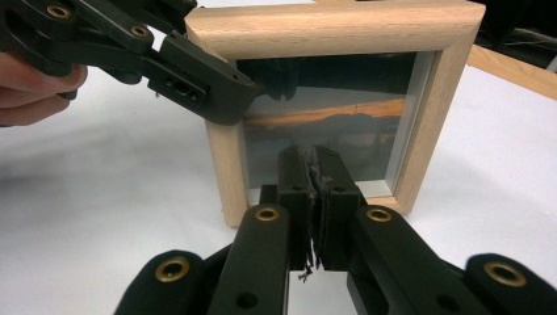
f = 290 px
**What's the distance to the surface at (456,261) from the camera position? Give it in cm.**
Approximately 16.7 centimeters.

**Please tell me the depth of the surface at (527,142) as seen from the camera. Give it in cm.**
Approximately 23.1 centimeters.

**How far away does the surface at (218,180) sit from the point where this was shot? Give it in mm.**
Maybe 156 millimeters.

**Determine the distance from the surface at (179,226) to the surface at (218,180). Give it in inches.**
~2.1 inches

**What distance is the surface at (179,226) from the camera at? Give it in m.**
Approximately 0.185 meters.

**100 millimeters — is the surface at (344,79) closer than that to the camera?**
No.

